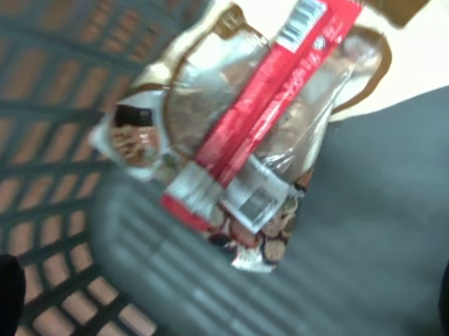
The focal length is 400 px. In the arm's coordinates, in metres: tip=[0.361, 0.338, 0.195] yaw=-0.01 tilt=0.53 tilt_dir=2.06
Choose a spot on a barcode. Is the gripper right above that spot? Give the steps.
Barcode: at (311, 9)
Going straight down, the gripper lands at: (291, 197)
Gap right in the image ≈ 0.011 m
Gap up in the image ≈ 0.110 m
Image right, in the arm's axes = (cos(yaw), sin(yaw)) = (cos(-0.01), sin(-0.01)) = (1.000, -0.010)
Image up, in the arm's axes = (-sin(yaw), cos(yaw)) = (0.010, 1.000)
Move = gap right × image right + gap up × image up = 0.011 × (1.000, -0.010) + 0.110 × (0.010, 1.000) = (0.012, 0.110) m
Target = tip + move = (0.361, 0.338) + (0.012, 0.110) = (0.373, 0.448) m
Distance to move = √(0.012² + 0.110²) = 0.111 m
Lined up (within 0.02 m)? 0.111 ≥ 0.02, so no
